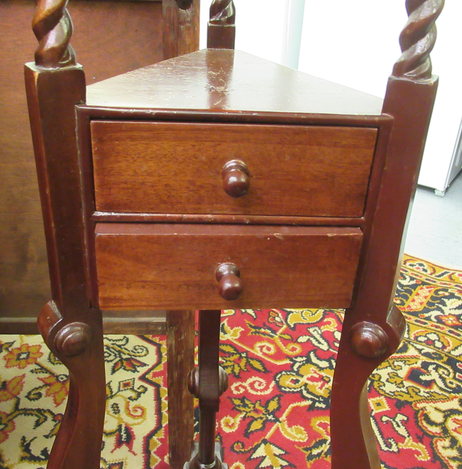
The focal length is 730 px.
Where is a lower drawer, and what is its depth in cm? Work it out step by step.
Pixel: (208, 247)
Edge pixels: (97, 266), (356, 264)
Apparent size = √((356 - 97)² + (266 - 264)²) = 259 px
Physical size ≈ 24.2 cm
Depth = focal length × physical size / apparent size = 730 × 24.2 / 259 = 68.2 cm
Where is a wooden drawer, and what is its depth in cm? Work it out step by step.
Pixel: (210, 146)
Edge pixels: (93, 165), (370, 170)
Apparent size = √((370 - 93)² + (170 - 165)²) = 277 px
Physical size ≈ 24.8 cm
Depth = focal length × physical size / apparent size = 730 × 24.8 / 277 = 65.4 cm
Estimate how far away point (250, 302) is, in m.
0.697
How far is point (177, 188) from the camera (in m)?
0.653
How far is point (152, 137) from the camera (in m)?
0.637
